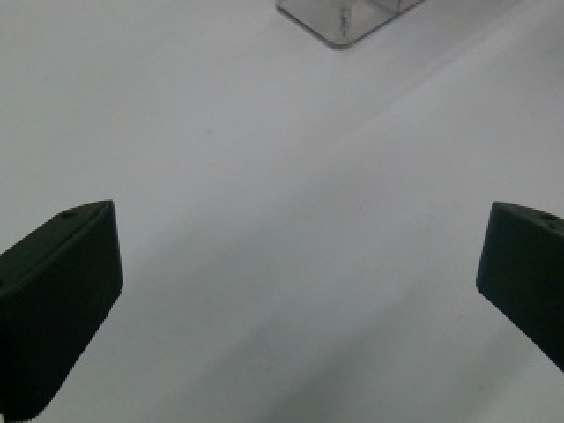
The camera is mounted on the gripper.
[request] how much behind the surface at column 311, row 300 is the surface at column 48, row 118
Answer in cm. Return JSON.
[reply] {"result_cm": 5}
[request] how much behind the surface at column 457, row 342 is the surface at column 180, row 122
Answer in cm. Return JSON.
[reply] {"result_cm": 6}
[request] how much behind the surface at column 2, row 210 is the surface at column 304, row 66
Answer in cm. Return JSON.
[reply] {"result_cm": 3}
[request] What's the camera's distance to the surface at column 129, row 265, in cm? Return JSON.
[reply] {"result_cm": 15}
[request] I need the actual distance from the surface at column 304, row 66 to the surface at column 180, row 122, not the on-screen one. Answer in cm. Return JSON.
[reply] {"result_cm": 7}
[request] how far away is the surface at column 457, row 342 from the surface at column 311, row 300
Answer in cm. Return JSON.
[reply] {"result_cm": 5}
